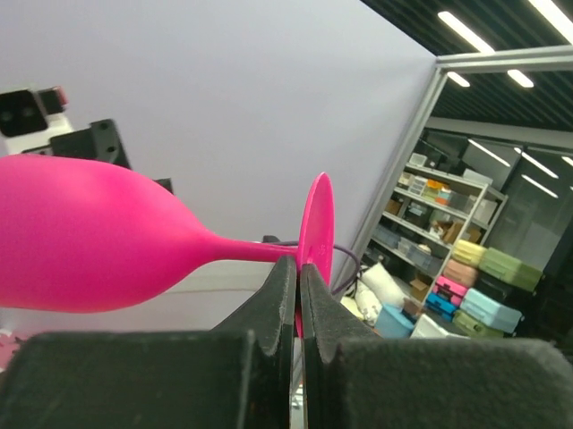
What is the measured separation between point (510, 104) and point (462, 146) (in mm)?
1082

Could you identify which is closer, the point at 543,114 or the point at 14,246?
the point at 14,246

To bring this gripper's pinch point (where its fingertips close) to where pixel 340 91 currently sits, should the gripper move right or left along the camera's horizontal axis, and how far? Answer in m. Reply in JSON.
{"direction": "right", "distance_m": 0.114}

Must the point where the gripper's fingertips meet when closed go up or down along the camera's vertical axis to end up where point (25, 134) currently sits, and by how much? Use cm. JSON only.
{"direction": "up", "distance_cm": 9.6}

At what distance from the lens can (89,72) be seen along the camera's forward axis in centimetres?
66.7

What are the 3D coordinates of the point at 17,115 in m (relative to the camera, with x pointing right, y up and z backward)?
(-0.250, 0.092, -0.364)

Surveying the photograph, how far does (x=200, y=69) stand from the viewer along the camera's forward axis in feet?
2.375

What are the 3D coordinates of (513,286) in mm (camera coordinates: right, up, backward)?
(2255, -716, -3733)

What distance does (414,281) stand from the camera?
15.292 ft

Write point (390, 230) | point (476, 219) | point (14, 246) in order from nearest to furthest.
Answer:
point (14, 246)
point (476, 219)
point (390, 230)

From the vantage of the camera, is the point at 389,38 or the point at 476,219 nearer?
the point at 389,38

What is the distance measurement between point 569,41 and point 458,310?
102.70 inches

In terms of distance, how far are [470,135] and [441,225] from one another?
140.7 cm

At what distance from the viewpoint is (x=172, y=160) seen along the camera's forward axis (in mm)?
752

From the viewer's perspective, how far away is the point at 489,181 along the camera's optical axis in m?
4.442

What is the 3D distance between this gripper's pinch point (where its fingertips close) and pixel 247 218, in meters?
0.700

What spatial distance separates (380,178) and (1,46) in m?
0.768

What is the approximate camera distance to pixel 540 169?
446.8cm

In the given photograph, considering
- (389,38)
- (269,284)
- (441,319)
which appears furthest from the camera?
(441,319)

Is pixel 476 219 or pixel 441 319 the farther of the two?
pixel 476 219

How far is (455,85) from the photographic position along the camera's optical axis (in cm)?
434.8

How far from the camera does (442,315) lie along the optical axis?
4.039 metres

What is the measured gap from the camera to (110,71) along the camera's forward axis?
676mm

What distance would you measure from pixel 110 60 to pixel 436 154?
5.441 meters

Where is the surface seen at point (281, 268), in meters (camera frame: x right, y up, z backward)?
(-0.002, -0.018, -0.127)

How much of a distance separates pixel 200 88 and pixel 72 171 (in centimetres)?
59.9

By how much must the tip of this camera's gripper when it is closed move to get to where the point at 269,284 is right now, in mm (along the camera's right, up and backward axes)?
(-9, 0, 38)
